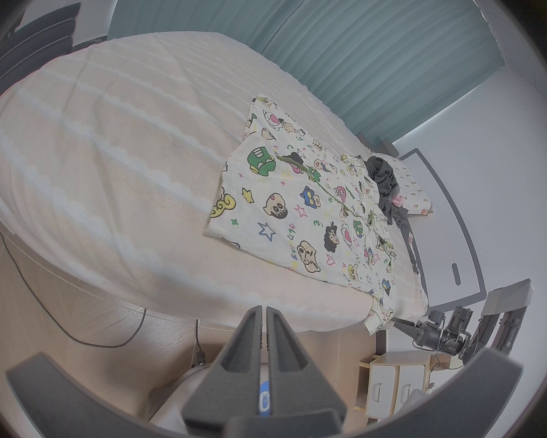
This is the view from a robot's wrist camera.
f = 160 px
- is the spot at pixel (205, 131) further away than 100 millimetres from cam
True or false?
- true
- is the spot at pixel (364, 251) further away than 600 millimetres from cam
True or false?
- false
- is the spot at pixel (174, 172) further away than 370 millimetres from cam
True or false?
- false
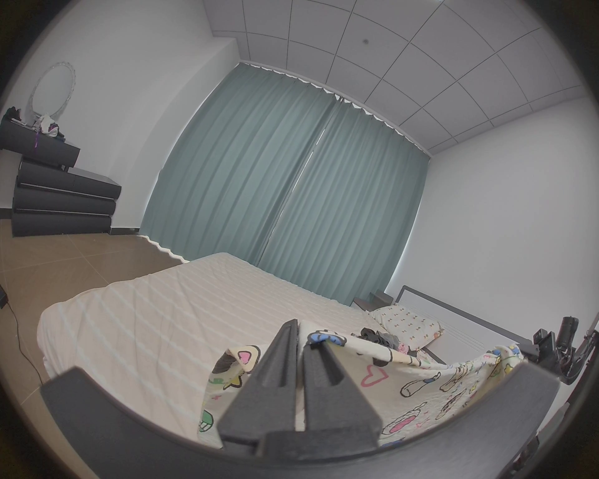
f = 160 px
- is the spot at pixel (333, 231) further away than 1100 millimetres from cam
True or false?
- true
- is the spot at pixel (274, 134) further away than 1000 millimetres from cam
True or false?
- true
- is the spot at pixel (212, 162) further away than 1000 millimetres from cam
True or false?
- true
